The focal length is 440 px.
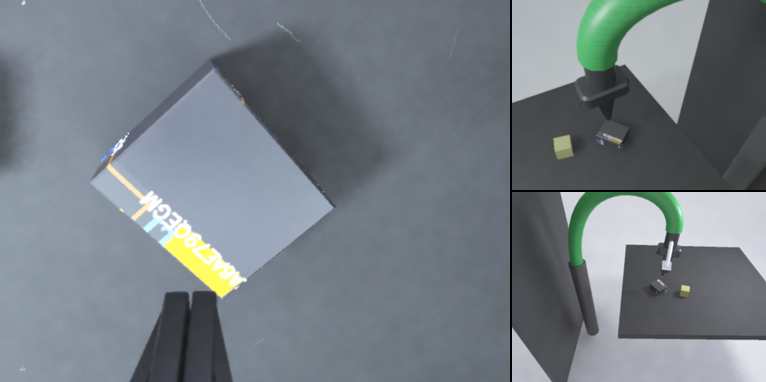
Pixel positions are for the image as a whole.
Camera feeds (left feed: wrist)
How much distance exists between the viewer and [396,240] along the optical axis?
20.2 cm

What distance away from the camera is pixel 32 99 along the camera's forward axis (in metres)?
0.155

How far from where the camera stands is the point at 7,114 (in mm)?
156

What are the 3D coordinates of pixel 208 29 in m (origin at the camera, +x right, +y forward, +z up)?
(-0.017, 0.156, 0.058)

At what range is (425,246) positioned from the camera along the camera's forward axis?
8.10 inches

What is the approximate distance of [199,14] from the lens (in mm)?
154

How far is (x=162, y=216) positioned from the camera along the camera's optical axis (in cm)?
14.6

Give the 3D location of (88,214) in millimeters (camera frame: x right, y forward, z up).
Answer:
(-67, 175, -9)

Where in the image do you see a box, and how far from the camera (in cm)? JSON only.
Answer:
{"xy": [211, 182], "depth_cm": 14.4}

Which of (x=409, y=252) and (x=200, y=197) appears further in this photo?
(x=409, y=252)

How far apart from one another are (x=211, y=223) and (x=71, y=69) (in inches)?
2.91

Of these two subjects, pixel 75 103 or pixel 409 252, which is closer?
pixel 75 103

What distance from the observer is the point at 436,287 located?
0.216 meters

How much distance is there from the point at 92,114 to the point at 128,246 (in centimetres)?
5.7

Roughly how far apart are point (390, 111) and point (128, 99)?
0.338 feet

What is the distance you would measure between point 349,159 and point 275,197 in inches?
1.93

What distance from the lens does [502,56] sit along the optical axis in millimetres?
177
